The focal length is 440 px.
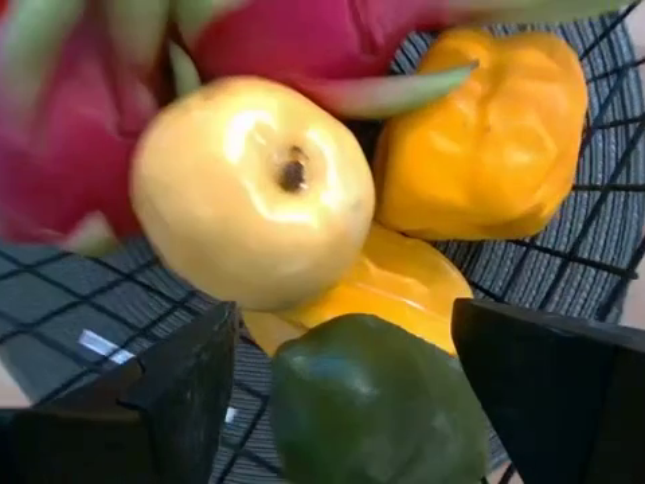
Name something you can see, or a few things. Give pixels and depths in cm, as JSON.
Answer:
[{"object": "green pepper", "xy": [379, 402], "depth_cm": 11.2}, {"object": "yellow fruit", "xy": [251, 188], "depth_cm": 11.9}]

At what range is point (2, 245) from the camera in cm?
24.8

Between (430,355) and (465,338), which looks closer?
(465,338)

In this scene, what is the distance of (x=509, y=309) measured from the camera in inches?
3.59

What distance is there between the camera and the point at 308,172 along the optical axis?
0.124m

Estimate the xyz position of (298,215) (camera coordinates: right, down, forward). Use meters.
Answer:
(-0.007, -0.007, 0.122)

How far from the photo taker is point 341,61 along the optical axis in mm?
137

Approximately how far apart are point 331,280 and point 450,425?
0.052 meters

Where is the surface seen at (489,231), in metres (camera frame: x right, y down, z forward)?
(0.060, -0.004, 0.159)

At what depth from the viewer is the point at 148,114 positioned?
144 mm

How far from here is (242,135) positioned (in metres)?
0.120

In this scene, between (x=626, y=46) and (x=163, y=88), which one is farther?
(x=626, y=46)

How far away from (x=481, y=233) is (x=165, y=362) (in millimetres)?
124

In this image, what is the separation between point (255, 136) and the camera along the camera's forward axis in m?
0.121

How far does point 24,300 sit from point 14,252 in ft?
0.096

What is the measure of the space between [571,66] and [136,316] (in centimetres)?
23.2

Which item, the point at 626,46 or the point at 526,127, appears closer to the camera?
the point at 526,127

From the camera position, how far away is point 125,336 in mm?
242
